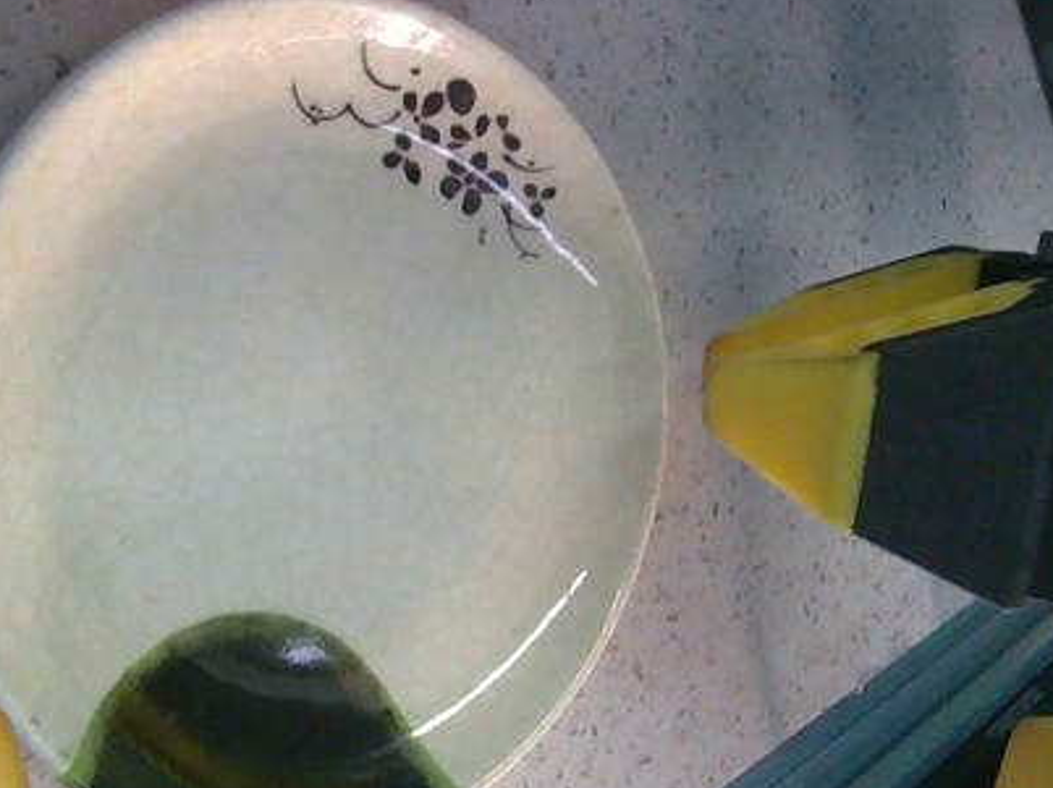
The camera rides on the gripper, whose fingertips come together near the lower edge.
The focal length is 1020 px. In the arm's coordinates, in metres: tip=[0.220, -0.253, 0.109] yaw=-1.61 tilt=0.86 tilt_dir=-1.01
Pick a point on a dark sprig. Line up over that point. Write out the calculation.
Dark sprig: pixel (462, 98)
Spot straight below the gripper: (91, 592)
Error right in the image ~ 0.067 m
Error up in the image ~ 0.089 m
Image right, in the arm's axes = (cos(yaw), sin(yaw)) = (cos(-1.61), sin(-1.61)) = (-0.039, -0.999)
Image up, in the arm's axes = (-sin(yaw), cos(yaw)) = (0.999, -0.039)
Move = error right * image right + error up * image up = 0.067 * (-0.039, -0.999) + 0.089 * (0.999, -0.039) = (0.086, -0.070) m
Target = tip + move = (0.220, -0.253) + (0.086, -0.070) = (0.306, -0.323) m
Distance to move = sqrt(0.086**2 + (-0.070)**2) = 0.111 m
Lined up before the move (within 0.02 m)? 0.111 >= 0.02, so no
